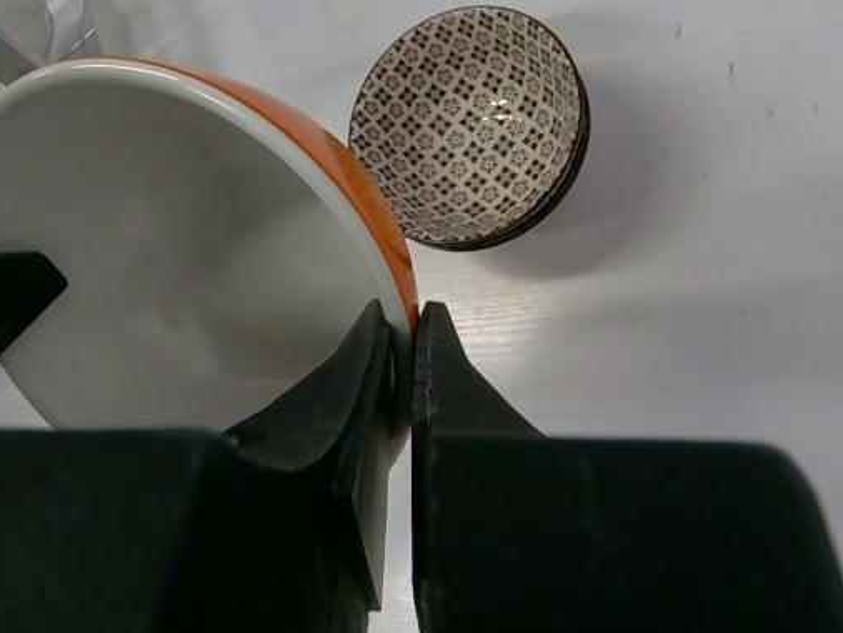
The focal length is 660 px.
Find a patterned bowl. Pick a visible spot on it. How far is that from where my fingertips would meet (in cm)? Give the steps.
Where the fingertips would meet: pixel (408, 319), depth ≈ 14.9 cm
Patterned bowl: pixel (468, 122), depth ≈ 35.7 cm
Forward = object depth − fingertip depth = 35.7 − 14.9 = 20.8 cm
Right of the fingertips ≈ 2.5 cm
Down from the fingertips ≈ -8.1 cm
Distance = √(forward² + right² + down²) = √(20.8² + 2.5² + (-8.1)²) = 22.5 cm
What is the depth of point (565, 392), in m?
0.333
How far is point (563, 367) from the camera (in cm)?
33.6
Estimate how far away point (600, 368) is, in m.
0.328
